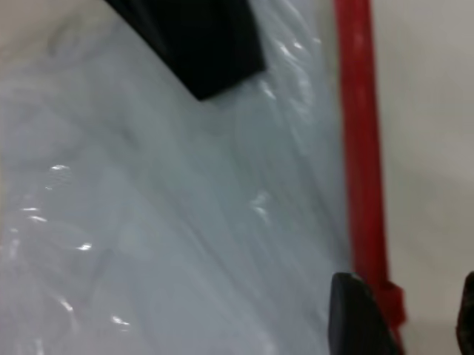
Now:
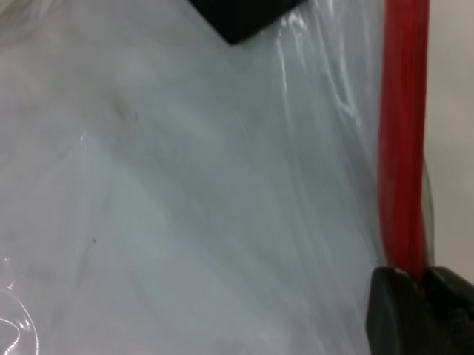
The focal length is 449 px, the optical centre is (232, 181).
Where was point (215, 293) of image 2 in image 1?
[203, 317]
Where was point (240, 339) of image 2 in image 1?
out of view
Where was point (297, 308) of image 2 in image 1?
[279, 330]
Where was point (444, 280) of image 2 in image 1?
on the gripper
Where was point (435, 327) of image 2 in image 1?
on the gripper
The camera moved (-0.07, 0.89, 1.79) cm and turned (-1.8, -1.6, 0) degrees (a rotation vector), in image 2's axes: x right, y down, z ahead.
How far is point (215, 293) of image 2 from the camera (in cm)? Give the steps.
Match in image 1: (203, 317)
Lens distortion: small
Corrected for the turn = (203, 317) rotated by (1.8, 1.6, 0) degrees = (216, 302)
Shift in y = 302 - 293 = 9 px, too small to triangulate
Estimated depth: about 23.5 cm
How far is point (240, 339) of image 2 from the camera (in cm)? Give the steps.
Match in image 1: out of view, so can't triangulate
Estimated depth: about 22.5 cm
